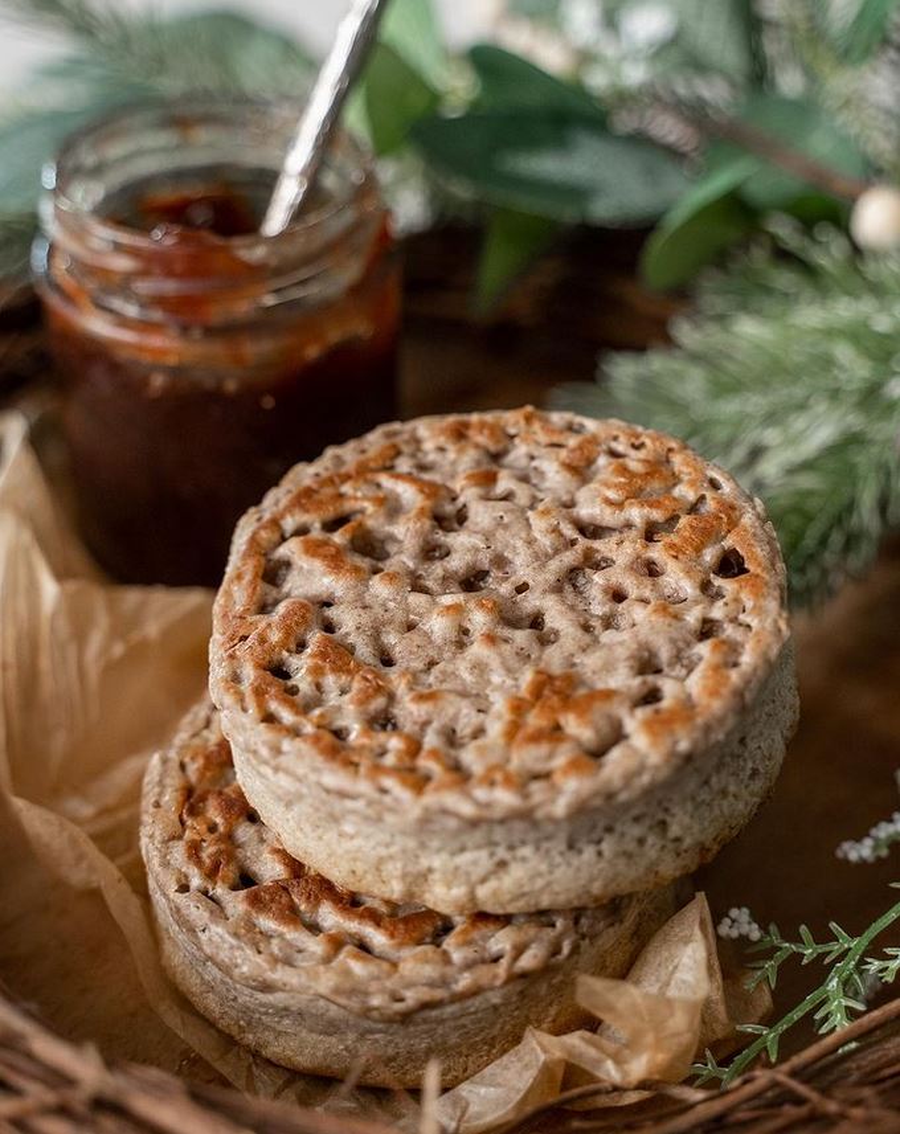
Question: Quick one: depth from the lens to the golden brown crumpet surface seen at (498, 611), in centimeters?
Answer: 35.9cm

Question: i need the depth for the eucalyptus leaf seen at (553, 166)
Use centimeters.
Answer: 48.9cm

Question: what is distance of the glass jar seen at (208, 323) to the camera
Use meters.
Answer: 0.427m

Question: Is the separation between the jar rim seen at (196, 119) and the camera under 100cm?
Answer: yes

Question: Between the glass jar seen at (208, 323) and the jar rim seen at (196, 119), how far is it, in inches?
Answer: 2.4in

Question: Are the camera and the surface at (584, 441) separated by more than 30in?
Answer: no

